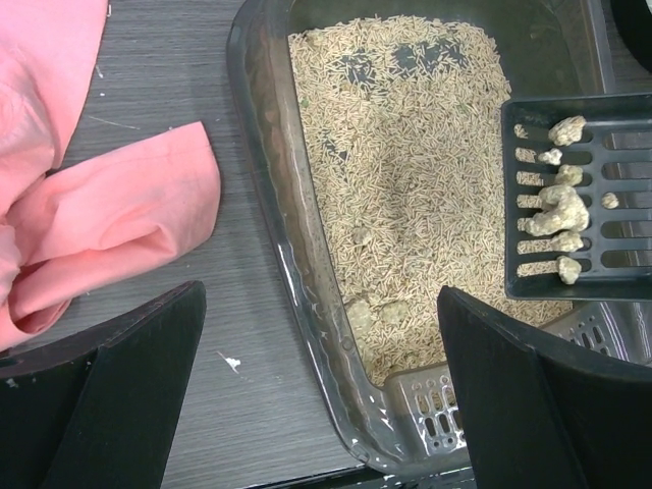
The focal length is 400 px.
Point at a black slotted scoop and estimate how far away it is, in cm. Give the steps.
Pixel: (614, 255)
Endpoints: (577, 97), (577, 300)
Size in pixels = 300 - 97 = 203 px
Real size ~ 9.4 cm
Distance = focal length * real size / size in pixels = 400 * 9.4 / 203 = 18.5 cm
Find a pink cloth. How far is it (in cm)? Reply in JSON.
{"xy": [112, 218], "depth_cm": 27.1}
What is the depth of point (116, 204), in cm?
27.5
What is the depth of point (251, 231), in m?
0.315
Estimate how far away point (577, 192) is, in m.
0.191
